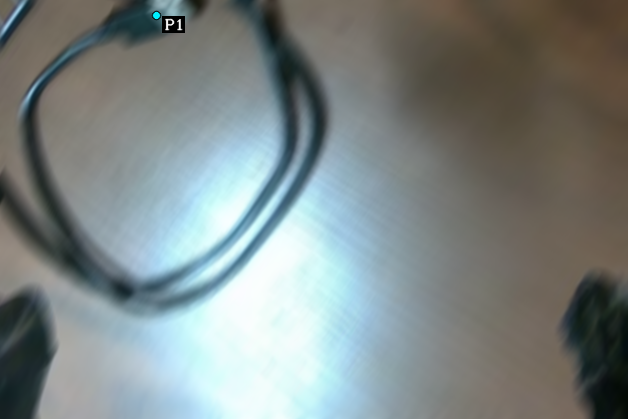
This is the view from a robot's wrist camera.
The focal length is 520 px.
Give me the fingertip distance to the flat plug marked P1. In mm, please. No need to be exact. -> 145 mm.
